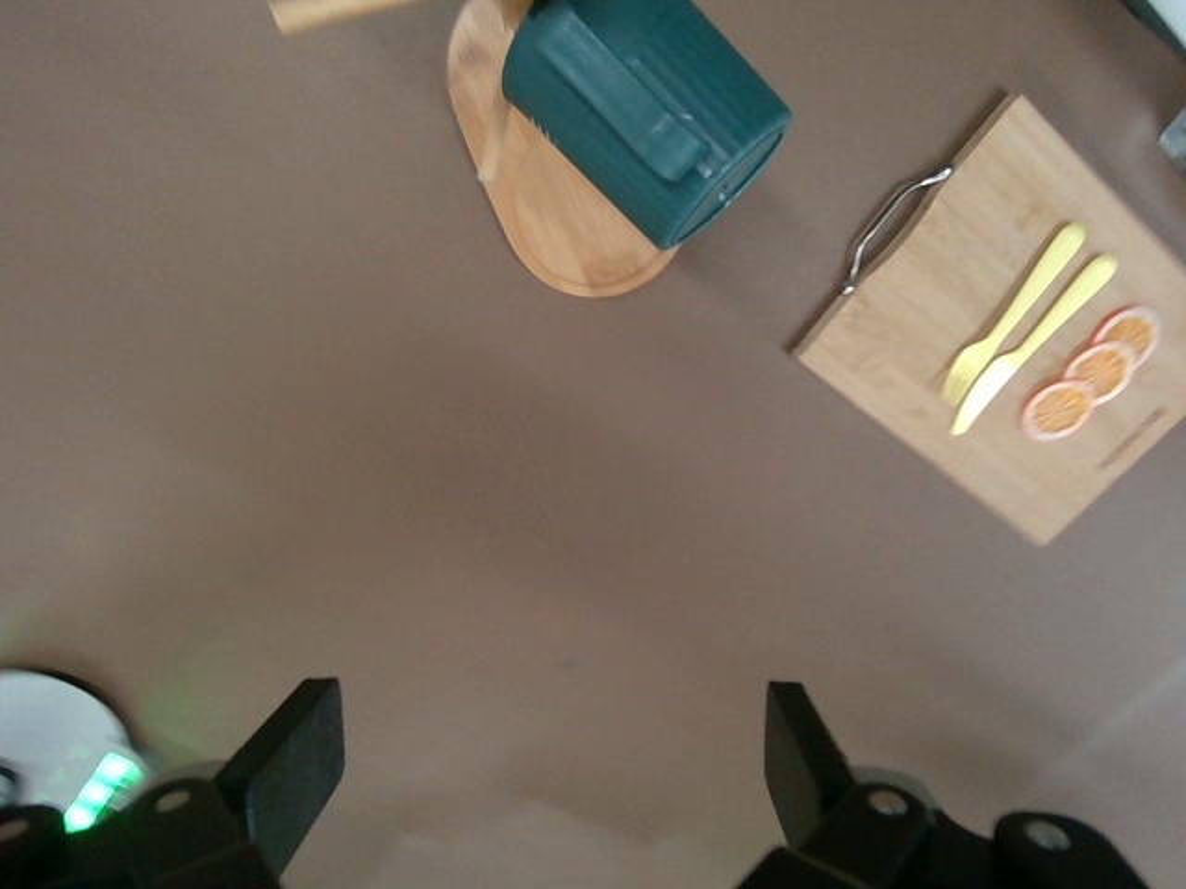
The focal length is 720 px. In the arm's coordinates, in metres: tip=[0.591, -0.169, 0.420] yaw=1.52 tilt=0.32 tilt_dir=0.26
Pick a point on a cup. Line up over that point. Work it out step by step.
Cup: at (640, 110)
Spot straight below the gripper: (528, 324)
Error right in the picture: about 0.043 m
Error up in the picture: about 0.134 m
Picture right, in the arm's axes = (cos(yaw), sin(yaw)) = (cos(1.52), sin(1.52)) = (0.051, 0.999)
Picture up, in the arm's axes = (-sin(yaw), cos(yaw)) = (-0.999, 0.051)
Move = error right * picture right + error up * picture up = 0.043 * (0.051, 0.999) + 0.134 * (-0.999, 0.051) = (-0.132, 0.050) m
Goal = tip + move = (0.591, -0.169) + (-0.132, 0.050) = (0.459, -0.119) m
Length of the move = sqrt((-0.132)^2 + 0.050^2) = 0.141 m
Lined up to begin with (within 0.02 m)? 0.141 >= 0.02, so no
